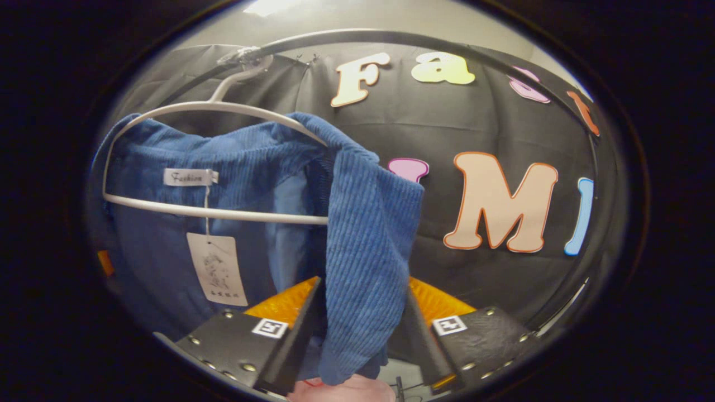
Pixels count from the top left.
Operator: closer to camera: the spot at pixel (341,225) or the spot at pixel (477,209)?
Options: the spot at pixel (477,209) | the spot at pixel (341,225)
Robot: the spot at pixel (341,225)
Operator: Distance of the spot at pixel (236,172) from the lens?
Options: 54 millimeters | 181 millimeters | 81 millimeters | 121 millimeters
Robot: 121 millimeters
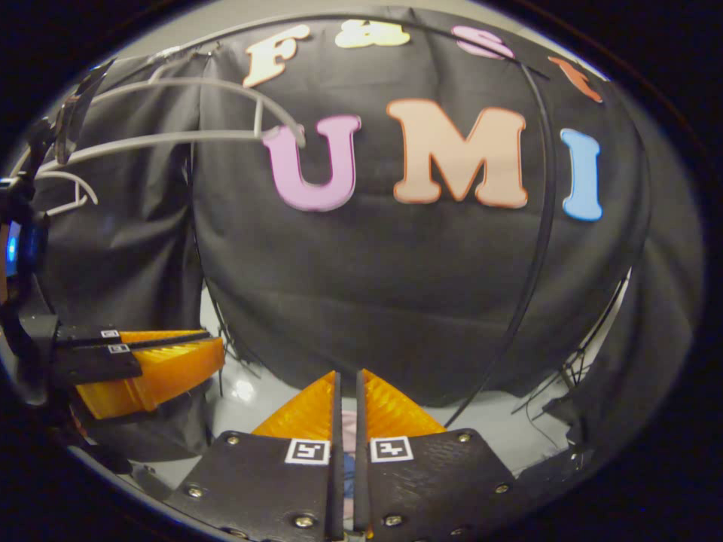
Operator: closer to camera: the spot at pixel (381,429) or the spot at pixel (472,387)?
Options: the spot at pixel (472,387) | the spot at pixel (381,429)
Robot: the spot at pixel (381,429)
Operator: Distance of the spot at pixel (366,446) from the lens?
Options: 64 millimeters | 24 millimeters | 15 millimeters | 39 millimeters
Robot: 64 millimeters
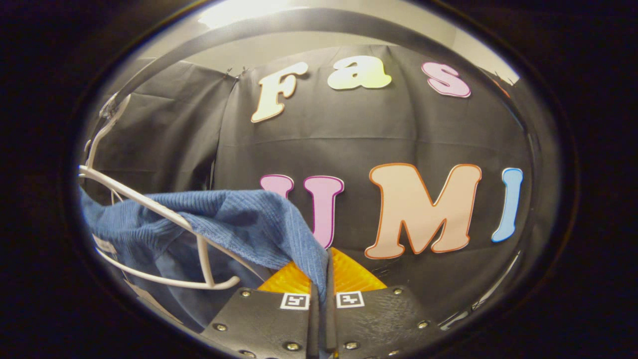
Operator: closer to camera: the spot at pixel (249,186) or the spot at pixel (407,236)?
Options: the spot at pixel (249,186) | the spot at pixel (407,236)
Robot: the spot at pixel (407,236)
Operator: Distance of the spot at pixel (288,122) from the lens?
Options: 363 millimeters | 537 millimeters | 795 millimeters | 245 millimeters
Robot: 537 millimeters
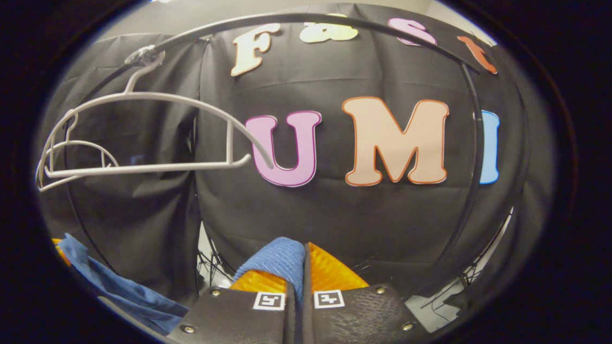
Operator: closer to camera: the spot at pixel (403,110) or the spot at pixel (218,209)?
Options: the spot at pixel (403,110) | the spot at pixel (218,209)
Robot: the spot at pixel (403,110)
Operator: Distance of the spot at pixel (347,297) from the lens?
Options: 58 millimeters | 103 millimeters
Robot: 58 millimeters
